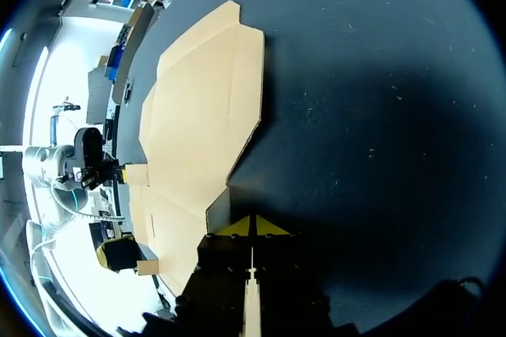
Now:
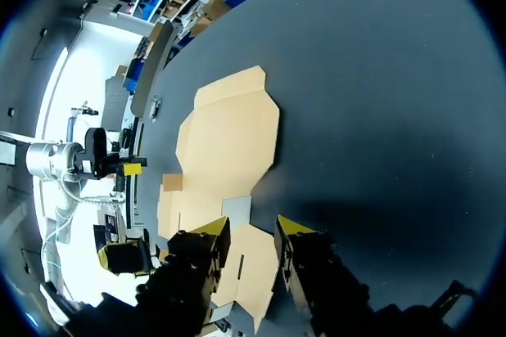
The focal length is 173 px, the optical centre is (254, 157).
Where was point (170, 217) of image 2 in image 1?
[144, 220]
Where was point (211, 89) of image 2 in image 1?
[173, 49]
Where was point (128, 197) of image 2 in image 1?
[117, 191]
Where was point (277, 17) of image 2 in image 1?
out of view
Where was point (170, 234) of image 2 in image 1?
[149, 240]
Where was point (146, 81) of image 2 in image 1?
[125, 66]
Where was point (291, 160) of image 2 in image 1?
[298, 132]
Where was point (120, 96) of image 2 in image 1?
[103, 86]
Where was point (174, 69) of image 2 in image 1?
[145, 43]
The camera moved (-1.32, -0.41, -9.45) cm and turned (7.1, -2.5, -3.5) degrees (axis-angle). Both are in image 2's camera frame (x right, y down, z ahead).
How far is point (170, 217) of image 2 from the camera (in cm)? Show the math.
Same point in image 1: (144, 220)
Lens distortion: too large to triangulate
Depth by eye ≈ 36.4 cm
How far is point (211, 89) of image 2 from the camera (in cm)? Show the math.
Same point in image 1: (173, 49)
Lens distortion: too large to triangulate
Depth by eye ≈ 30.8 cm
